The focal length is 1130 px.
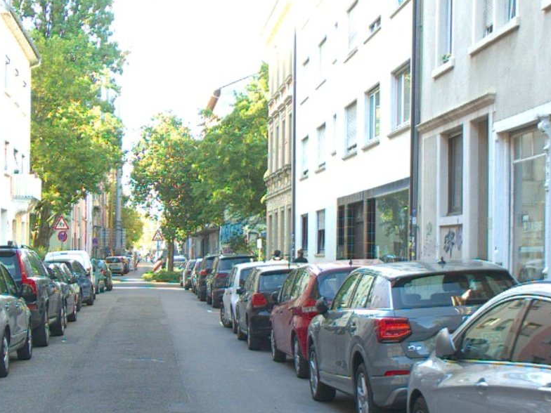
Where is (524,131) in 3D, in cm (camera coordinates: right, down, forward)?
(394, -112, 1854)

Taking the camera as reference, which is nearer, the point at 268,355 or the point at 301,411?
the point at 301,411

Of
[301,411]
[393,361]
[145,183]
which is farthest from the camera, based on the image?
[145,183]

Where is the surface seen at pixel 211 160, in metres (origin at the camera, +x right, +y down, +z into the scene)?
(-3.53, -2.40, 62.29)

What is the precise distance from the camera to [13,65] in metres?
50.2

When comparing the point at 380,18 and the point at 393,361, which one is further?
the point at 380,18

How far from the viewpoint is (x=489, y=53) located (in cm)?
1989

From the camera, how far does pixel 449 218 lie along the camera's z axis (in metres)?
22.2

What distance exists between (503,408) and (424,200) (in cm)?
1762

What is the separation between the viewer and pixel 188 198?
73.6 metres

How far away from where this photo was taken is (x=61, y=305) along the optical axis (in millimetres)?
22548

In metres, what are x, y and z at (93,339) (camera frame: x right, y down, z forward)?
(-3.41, 2.38, 20.99)

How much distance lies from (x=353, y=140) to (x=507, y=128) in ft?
47.5

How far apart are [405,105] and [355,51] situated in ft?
19.0

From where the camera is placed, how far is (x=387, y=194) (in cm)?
2778

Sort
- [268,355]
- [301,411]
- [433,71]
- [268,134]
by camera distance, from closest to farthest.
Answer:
[301,411] < [268,355] < [433,71] < [268,134]

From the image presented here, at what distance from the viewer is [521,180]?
1925 centimetres

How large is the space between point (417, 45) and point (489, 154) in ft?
15.9

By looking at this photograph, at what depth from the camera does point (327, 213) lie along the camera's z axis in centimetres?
3701

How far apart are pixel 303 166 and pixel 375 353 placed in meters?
33.3

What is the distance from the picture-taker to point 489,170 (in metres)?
20.8

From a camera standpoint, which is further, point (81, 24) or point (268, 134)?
point (81, 24)

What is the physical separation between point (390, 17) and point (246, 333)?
9226mm
